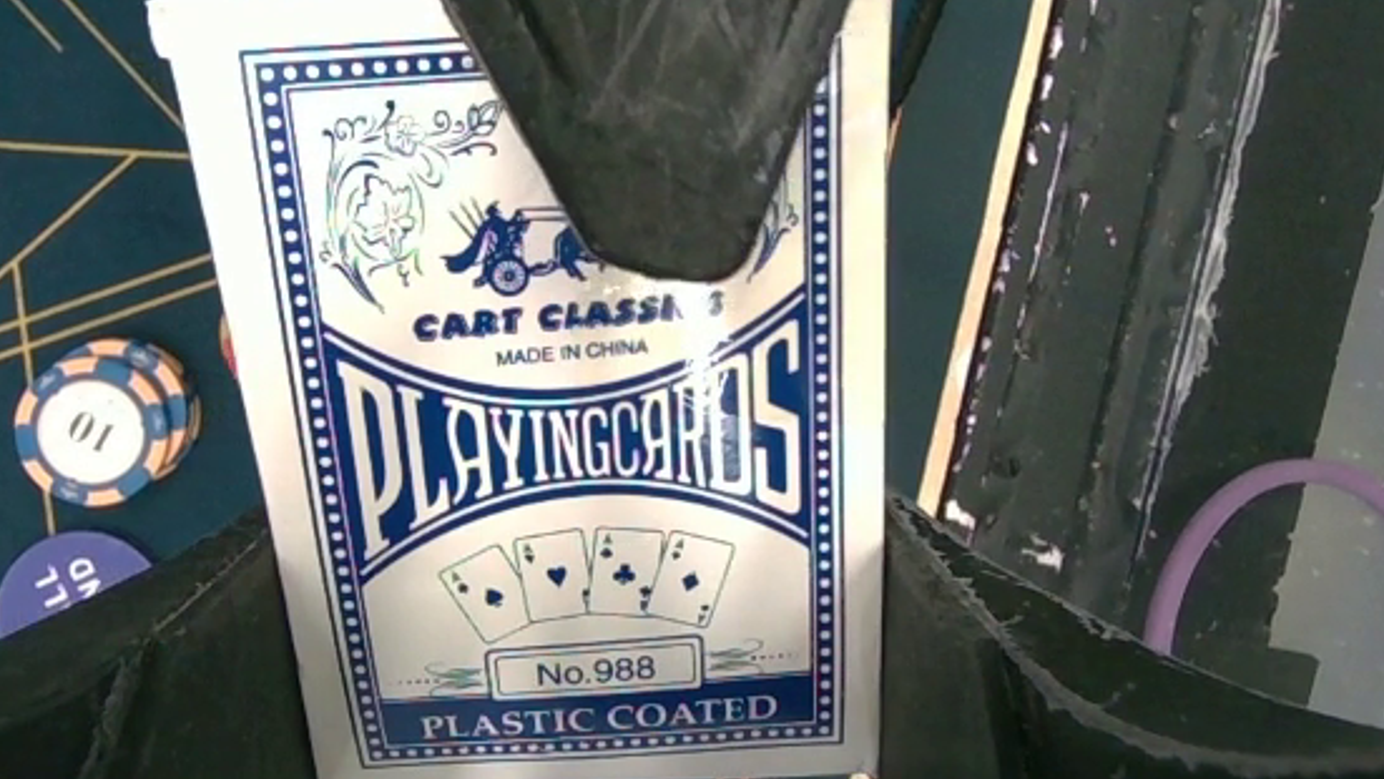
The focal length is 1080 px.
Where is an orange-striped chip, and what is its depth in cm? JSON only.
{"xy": [104, 425], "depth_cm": 28.6}
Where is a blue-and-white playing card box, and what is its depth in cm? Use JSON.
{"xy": [578, 461], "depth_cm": 10.3}
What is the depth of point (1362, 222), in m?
0.328
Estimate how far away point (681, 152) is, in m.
0.079
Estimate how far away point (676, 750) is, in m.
0.111
